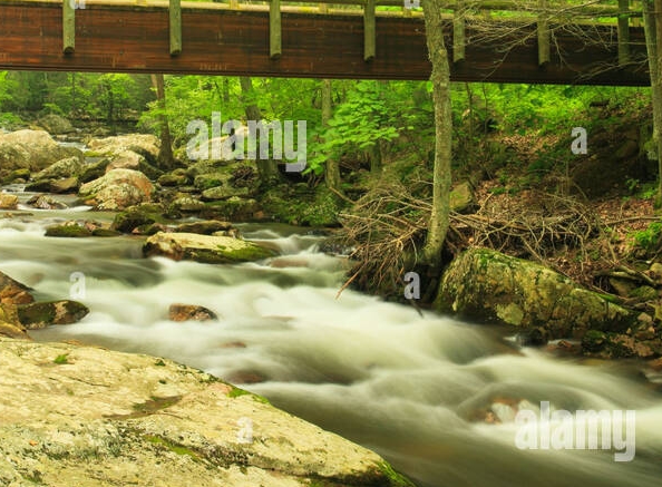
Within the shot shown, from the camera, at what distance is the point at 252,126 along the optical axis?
17.3 metres

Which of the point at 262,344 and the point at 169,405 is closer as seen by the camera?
the point at 169,405

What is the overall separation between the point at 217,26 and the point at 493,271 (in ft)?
16.2

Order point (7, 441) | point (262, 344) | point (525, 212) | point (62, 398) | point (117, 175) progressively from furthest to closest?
point (117, 175), point (525, 212), point (262, 344), point (62, 398), point (7, 441)

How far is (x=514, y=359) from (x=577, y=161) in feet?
17.8

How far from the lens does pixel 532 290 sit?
34.6 ft

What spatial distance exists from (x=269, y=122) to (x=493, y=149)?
452 centimetres

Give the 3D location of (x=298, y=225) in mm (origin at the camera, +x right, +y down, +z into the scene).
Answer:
(-728, -394, 16935)

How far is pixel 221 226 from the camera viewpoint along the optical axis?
15.8m

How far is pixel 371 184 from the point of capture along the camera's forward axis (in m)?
13.9

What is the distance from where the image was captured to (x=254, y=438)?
530 centimetres

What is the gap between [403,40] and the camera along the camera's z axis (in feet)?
38.3

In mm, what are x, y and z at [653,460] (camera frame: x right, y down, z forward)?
(2605, 1759, 7010)

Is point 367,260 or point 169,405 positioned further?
point 367,260

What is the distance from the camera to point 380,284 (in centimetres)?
1203

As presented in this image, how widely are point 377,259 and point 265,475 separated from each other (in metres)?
7.27

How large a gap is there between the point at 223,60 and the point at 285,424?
6.33 m

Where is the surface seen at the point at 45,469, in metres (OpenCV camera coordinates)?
(-1.55, 1.22, 4.27)

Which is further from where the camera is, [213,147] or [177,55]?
[213,147]

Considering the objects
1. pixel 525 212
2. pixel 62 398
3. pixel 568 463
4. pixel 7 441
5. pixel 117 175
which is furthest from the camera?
pixel 117 175

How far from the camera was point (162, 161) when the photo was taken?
24.4 m

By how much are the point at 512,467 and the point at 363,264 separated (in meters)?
5.71

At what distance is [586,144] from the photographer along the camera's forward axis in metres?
14.1
